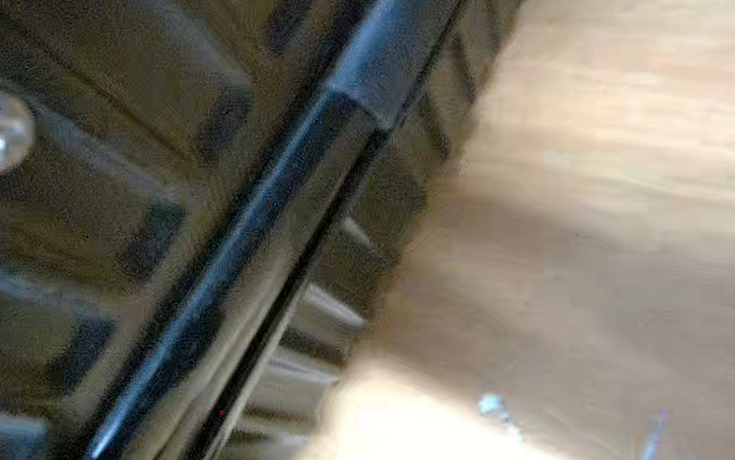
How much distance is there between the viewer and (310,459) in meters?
0.203

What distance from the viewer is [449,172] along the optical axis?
22.0cm

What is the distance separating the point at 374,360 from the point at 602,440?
0.230 feet

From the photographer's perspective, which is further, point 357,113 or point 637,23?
point 637,23

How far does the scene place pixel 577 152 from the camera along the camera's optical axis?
8.26 inches

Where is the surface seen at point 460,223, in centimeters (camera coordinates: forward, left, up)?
(21.3, -3.1, 0.3)

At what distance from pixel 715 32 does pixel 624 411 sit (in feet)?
0.388

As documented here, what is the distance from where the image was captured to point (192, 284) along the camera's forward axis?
0.095 metres

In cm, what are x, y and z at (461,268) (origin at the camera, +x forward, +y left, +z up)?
(20.8, -3.0, -1.3)

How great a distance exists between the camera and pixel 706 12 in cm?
21.2

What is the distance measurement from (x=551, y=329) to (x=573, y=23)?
0.346 ft

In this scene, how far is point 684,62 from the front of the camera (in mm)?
209

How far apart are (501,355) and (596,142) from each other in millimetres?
75

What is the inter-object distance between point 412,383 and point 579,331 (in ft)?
0.176

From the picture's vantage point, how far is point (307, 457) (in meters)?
0.204

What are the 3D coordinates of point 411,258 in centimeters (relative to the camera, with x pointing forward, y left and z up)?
(21.4, -1.4, -1.0)

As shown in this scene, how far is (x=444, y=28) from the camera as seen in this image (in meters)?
0.120

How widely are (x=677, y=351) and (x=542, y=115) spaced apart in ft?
0.269

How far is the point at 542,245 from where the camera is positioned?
0.204 m
